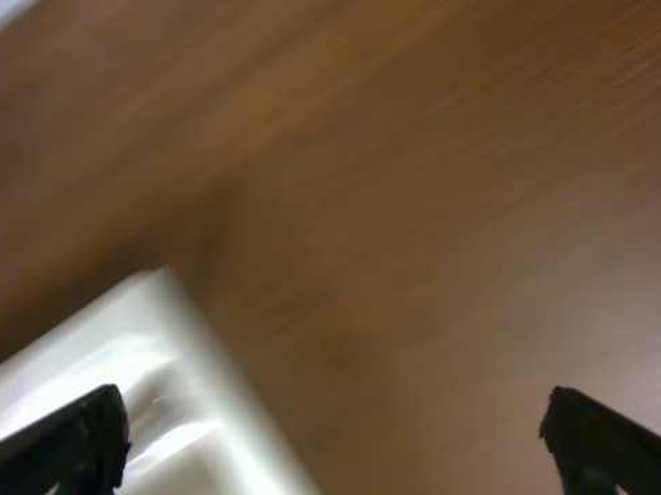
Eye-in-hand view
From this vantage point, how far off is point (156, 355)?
24.3 cm

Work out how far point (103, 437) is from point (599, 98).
24.0 cm

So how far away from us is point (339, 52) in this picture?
22.9 cm

